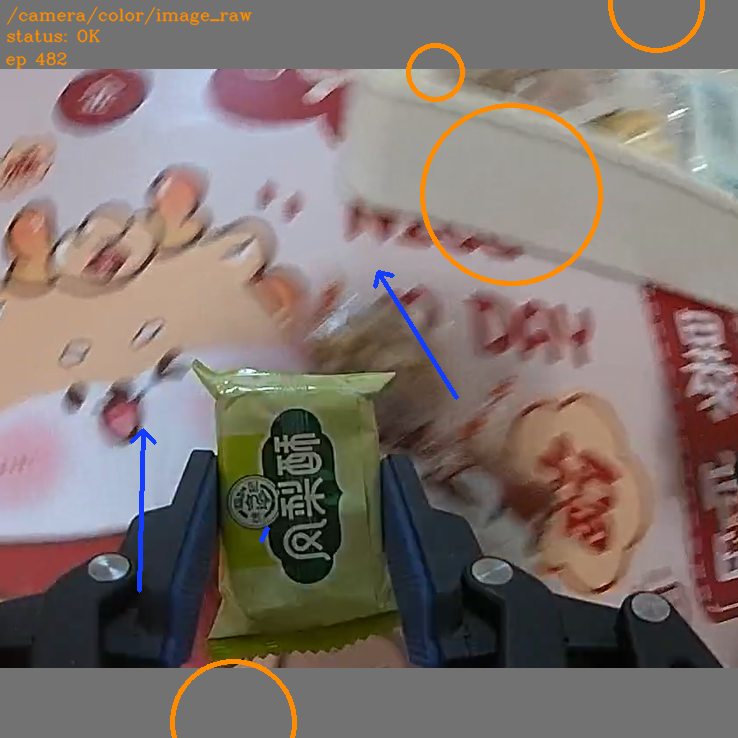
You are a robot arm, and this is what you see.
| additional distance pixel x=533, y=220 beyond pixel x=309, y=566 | 14 cm |
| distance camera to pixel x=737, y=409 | 27 cm |
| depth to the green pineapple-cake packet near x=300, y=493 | 11 cm |
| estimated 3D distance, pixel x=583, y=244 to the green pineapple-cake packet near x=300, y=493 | 21 cm |
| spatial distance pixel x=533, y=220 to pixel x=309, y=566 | 20 cm |
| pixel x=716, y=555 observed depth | 22 cm |
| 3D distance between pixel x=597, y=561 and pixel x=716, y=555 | 8 cm |
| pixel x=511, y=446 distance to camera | 22 cm |
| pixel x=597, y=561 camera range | 21 cm |
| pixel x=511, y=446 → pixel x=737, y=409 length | 17 cm |
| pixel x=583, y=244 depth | 25 cm |
